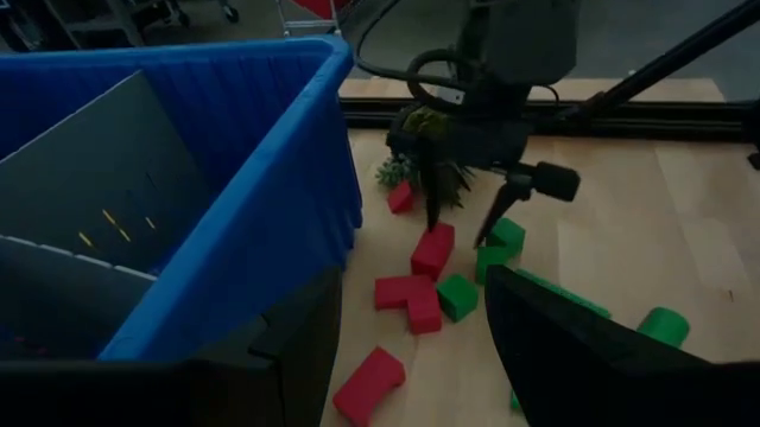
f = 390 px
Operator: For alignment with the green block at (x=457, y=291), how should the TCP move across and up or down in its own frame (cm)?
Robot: The gripper should go 6.3 cm right and 14.2 cm down.
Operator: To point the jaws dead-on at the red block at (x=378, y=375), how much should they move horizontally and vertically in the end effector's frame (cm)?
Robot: The alignment correction needed for the red block at (x=378, y=375) in the gripper's own frame is 1.4 cm left and 18.0 cm down.
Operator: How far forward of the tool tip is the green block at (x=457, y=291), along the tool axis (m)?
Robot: 0.234 m or so.
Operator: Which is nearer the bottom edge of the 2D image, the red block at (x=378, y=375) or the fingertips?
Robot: The red block at (x=378, y=375) is nearer the bottom of the 2D image than the fingertips.
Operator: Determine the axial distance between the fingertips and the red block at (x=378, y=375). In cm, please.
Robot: The red block at (x=378, y=375) is 16.1 cm ahead.
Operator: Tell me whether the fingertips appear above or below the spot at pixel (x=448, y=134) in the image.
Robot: The fingertips appear below the spot at pixel (x=448, y=134) in the image.
